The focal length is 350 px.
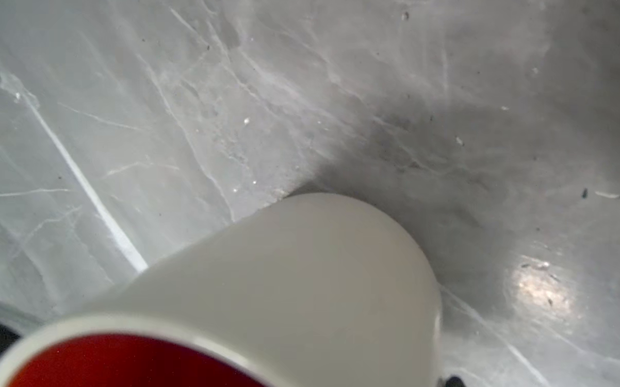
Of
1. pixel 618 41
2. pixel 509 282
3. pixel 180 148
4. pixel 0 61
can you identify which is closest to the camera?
pixel 618 41

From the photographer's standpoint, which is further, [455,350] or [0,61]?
[0,61]

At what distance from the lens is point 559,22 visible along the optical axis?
3.47 inches

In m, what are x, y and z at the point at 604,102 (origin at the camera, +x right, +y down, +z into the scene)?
(0.087, -0.026, 0.087)

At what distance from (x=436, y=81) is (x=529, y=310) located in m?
0.081

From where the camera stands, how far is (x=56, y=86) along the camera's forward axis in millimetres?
160

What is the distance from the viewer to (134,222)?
6.36 inches

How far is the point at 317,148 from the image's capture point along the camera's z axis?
125 mm

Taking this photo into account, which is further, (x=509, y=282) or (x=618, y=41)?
(x=509, y=282)

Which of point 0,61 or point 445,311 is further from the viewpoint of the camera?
point 0,61

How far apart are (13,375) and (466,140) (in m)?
0.112

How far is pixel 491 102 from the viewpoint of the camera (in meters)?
0.100

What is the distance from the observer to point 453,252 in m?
0.114

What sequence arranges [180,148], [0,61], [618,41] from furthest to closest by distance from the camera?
[0,61], [180,148], [618,41]

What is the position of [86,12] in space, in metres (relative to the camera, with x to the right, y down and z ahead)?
(-0.078, -0.062, 0.148)

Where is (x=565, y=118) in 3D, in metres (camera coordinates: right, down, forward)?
(0.078, -0.022, 0.092)

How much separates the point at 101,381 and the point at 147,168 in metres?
0.086

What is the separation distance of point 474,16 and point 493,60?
14 mm

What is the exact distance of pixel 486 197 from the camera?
106 mm

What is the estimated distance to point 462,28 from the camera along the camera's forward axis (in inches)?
3.89

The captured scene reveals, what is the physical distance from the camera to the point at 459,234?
112 millimetres

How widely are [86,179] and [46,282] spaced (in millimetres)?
56

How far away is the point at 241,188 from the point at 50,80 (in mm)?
86
